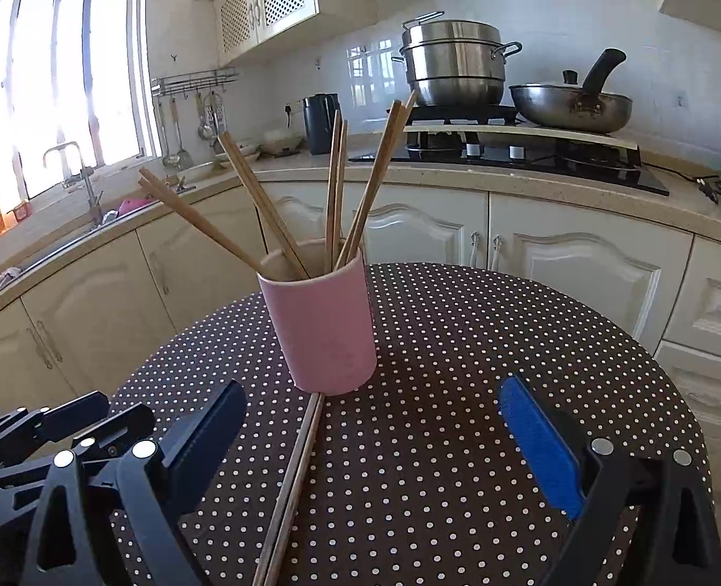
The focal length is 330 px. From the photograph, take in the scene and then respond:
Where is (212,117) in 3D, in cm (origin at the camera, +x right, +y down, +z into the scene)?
(-74.8, -86.8, 135.0)

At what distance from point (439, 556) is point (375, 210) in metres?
0.726

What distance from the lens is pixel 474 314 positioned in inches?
13.42

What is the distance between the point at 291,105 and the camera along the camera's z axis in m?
1.520

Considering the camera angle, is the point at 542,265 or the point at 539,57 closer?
the point at 542,265

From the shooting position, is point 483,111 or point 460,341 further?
point 483,111

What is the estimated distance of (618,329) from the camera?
27.0cm

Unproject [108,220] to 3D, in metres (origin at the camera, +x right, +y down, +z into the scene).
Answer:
(-0.864, -0.240, 0.860)

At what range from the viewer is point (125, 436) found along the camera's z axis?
0.120 m

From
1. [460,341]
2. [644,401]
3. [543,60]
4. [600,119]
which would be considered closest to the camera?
[644,401]

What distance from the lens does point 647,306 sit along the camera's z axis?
0.435m

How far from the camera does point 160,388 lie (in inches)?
11.61

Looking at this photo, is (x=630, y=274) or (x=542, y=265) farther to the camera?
(x=542, y=265)

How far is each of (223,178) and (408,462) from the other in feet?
3.572

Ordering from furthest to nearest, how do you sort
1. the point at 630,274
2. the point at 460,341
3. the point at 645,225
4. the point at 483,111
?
the point at 483,111 → the point at 630,274 → the point at 645,225 → the point at 460,341

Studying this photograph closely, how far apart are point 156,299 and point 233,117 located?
1069 mm

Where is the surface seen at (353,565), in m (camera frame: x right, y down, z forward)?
(-0.006, 0.160, 0.144)

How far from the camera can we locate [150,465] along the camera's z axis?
0.063 meters

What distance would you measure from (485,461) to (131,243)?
99.7cm

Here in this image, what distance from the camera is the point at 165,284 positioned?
35.67 inches

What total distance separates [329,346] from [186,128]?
1.552 m

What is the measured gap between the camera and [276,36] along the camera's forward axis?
1.004 metres

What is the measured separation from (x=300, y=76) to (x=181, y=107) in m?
0.618
